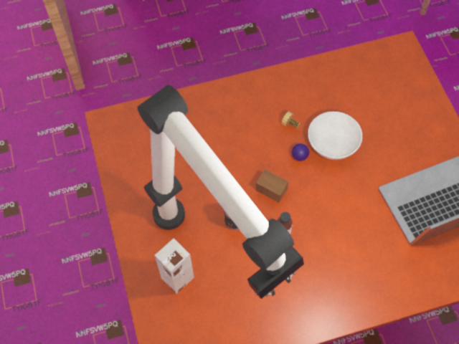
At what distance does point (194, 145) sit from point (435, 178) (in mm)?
1012

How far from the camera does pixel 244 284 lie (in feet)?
6.551

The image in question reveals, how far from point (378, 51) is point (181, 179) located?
83.2cm

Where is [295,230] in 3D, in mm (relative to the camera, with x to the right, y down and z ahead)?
(199, 177, 2073)

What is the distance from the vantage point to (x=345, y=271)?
2011 millimetres

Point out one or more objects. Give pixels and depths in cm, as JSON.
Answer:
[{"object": "bolt", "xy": [290, 120], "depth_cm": 221.7}, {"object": "box", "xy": [174, 265], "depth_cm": 182.0}]

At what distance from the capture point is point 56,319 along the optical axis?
104.96 inches

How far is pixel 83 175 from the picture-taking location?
295.6 centimetres

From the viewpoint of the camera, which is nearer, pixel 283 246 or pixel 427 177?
pixel 283 246

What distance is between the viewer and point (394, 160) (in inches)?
85.80

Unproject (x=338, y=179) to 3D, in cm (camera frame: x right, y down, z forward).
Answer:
(34.2, 2.4, 215.1)

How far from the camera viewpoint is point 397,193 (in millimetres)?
2113

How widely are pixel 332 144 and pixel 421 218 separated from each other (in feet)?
1.199

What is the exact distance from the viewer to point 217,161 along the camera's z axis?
1431 millimetres

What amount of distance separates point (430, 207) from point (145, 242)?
873mm

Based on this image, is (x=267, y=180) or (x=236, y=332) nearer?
(x=236, y=332)

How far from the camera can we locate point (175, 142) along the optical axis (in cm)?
143.7

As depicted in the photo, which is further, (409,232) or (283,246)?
(409,232)
